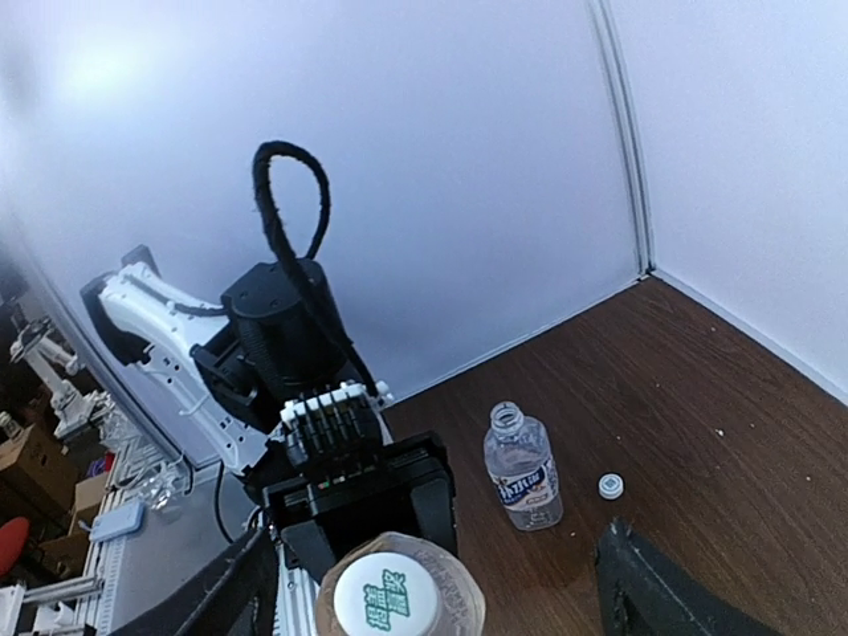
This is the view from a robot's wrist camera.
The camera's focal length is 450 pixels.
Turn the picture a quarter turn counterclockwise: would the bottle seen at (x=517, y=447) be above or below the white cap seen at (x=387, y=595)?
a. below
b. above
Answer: b. above
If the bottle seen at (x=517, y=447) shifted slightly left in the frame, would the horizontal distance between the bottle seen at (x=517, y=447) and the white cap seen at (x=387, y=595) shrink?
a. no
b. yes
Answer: b. yes
